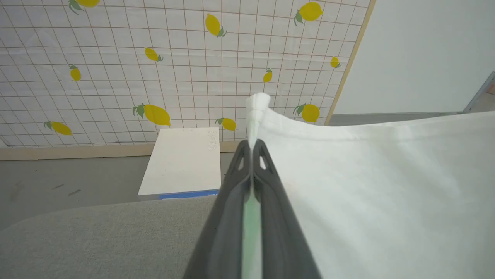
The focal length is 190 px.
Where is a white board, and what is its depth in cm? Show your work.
Location: (183, 169)
Edges: (148, 162), (219, 159)
Size in pixels = √((219 − 148)² + (162 − 159)²) = 71 px
True size ≈ 21.8 cm
Depth = focal length × true size ÷ size in pixels = 190 × 21.8 ÷ 71 = 58.3 cm
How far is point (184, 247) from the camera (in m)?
0.216
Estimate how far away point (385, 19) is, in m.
0.758
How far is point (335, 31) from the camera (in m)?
0.587
